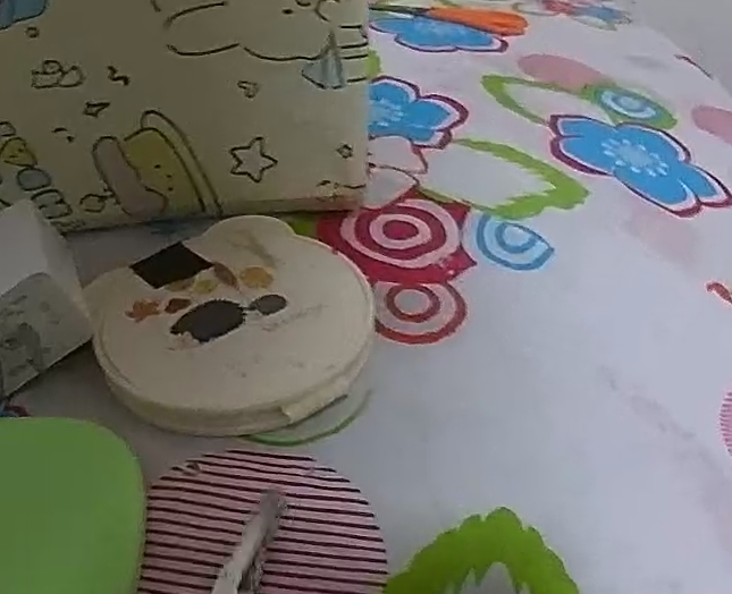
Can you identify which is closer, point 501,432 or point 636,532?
point 636,532

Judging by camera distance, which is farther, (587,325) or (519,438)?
(587,325)

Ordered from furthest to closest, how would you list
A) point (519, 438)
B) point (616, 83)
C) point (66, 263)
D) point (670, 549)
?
point (616, 83) > point (66, 263) > point (519, 438) > point (670, 549)

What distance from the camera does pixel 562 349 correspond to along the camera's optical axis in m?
0.19

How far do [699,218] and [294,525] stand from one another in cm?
20.6

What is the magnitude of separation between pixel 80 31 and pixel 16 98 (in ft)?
0.10

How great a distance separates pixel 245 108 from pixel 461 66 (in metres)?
0.19

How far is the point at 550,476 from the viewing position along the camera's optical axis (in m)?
0.16

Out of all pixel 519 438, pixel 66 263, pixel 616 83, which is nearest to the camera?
pixel 519 438

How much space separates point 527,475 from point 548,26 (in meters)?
0.38

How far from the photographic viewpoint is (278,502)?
0.481ft

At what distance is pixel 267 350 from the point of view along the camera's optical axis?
0.565 ft

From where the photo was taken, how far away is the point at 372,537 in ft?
0.46

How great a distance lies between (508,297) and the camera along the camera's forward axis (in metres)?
0.21

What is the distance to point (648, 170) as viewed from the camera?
284 millimetres

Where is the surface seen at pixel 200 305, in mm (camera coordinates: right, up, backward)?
(-44, -2, -186)

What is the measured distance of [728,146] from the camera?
12.65 inches

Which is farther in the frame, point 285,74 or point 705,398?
point 285,74

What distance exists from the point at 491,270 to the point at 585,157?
10.3 cm

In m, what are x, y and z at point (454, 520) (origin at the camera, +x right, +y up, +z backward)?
(0.020, -0.048, -0.145)

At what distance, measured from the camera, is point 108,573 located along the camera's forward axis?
0.12 meters

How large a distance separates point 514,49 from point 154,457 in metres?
0.34

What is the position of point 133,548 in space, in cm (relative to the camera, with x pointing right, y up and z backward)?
(-4.7, -5.0, -12.9)
